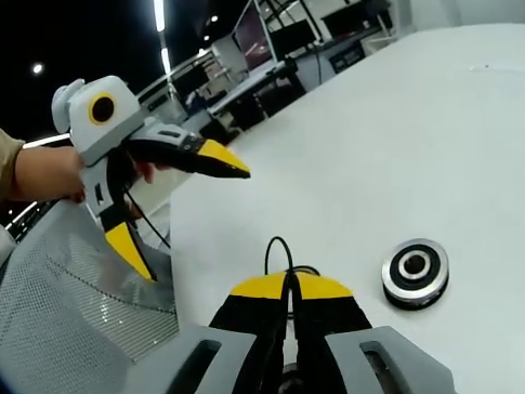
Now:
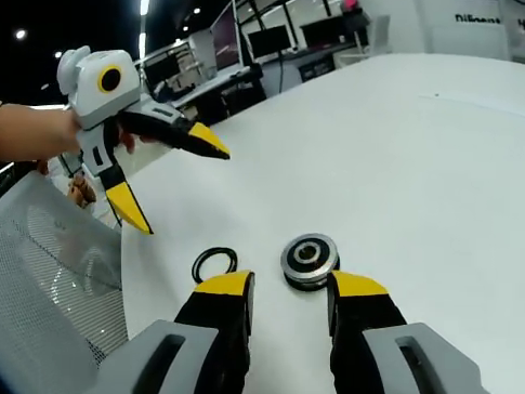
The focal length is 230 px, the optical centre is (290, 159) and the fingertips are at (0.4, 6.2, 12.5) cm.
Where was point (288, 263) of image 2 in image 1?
[391, 278]
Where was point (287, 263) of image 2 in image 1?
[389, 277]
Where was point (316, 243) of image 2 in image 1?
[423, 252]
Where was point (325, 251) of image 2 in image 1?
[435, 262]
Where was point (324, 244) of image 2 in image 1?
[432, 253]
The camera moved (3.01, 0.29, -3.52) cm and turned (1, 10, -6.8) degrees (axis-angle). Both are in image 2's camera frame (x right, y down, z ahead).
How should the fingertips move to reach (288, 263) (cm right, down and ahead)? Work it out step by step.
Same point in image 1: (391, 278)
Lens distortion: too large to triangulate
Depth by eye ≈ 15.1 cm
Right of the camera ≈ -0.2 cm
Down from the camera ≈ 7.4 cm
From the fingertips = (right, down, depth) − fingertips = (-0.2, 7.4, 15.1) − (0.4, 6.2, 12.5) = (-0.6, 1.2, 2.6) cm
Is that point where the fingertips would close? no
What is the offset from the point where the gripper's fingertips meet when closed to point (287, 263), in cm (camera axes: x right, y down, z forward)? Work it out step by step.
Same point in image 1: (389, 277)
Lens distortion: too large to triangulate
Depth by eye ≈ 15.1 cm
Right of the camera ≈ -0.2 cm
Down from the camera ≈ 7.4 cm
From the fingertips = (right, down, depth) − fingertips = (-0.2, 7.4, 15.1) − (0.4, 6.2, 12.5) = (-0.6, 1.2, 2.6) cm
Is that point where the fingertips would close? no
